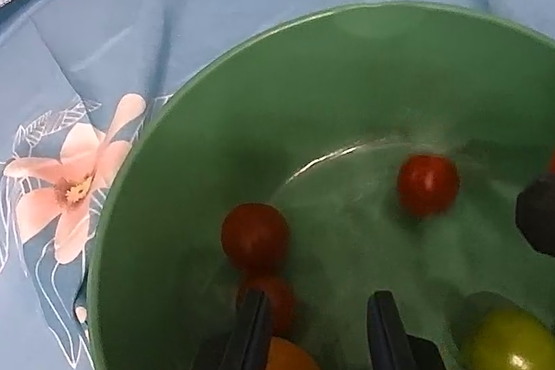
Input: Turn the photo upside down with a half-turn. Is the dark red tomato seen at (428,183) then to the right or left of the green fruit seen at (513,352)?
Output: Right.
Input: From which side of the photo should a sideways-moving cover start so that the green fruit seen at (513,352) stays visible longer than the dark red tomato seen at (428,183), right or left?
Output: Left.
